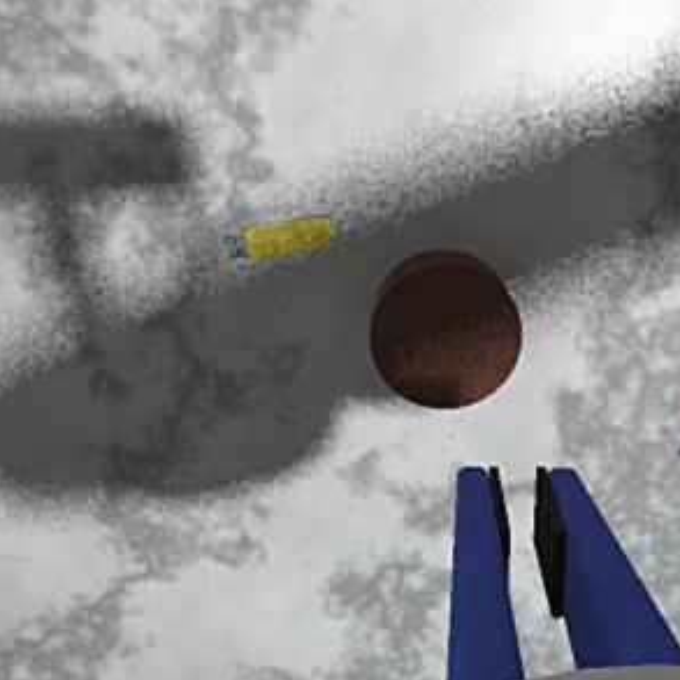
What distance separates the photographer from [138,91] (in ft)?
0.80

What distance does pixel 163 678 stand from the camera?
0.33 metres

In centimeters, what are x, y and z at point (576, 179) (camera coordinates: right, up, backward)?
(8.6, 5.8, -24.1)

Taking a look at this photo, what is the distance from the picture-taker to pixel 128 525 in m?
0.30

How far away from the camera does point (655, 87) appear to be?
228 millimetres

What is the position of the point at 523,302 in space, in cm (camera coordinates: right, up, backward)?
(6.9, 1.4, -25.8)

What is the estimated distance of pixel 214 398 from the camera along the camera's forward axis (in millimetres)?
281

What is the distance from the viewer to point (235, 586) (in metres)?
0.31

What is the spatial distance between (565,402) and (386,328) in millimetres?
83

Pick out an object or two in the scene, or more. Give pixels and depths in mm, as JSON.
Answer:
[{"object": "cylinder", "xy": [444, 330], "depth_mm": 240}, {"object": "plug", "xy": [281, 237], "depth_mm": 252}]

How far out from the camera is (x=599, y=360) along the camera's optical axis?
264 millimetres

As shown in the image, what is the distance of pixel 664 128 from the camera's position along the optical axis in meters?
0.23
